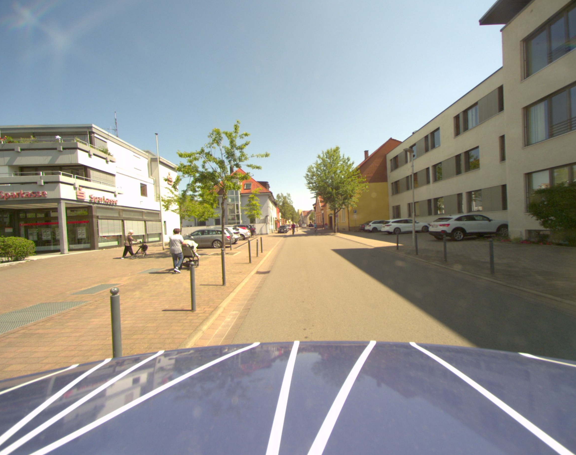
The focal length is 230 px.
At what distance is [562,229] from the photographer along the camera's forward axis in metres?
7.87

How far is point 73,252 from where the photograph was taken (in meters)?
16.8

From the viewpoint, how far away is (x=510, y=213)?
1151cm

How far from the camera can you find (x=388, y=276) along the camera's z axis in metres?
6.60

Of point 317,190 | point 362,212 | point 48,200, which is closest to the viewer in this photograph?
point 48,200

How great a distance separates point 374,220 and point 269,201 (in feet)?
59.2

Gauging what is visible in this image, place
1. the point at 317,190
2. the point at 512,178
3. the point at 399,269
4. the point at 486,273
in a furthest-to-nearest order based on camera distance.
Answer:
the point at 317,190
the point at 512,178
the point at 399,269
the point at 486,273

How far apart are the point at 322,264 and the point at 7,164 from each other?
22.4m

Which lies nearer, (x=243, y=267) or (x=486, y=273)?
(x=486, y=273)

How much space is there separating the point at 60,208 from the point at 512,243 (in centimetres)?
2530

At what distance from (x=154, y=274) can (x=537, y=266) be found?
497 inches

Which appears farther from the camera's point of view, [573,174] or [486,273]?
[573,174]

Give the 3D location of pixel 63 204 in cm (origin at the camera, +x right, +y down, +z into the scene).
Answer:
(-1393, -145, 1469)

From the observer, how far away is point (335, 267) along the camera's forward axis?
8315mm

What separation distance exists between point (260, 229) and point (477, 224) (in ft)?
95.2

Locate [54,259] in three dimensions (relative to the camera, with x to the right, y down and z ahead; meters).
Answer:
(-13.15, 1.78, 13.34)

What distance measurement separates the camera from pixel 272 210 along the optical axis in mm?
47838

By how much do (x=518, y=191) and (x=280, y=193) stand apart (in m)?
35.8

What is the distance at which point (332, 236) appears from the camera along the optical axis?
2586 centimetres

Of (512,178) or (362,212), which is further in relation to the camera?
(362,212)

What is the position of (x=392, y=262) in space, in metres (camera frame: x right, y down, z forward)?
(4.13, 1.38, 8.68)

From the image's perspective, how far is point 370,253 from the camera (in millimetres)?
11438

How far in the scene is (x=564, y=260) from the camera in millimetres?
6873
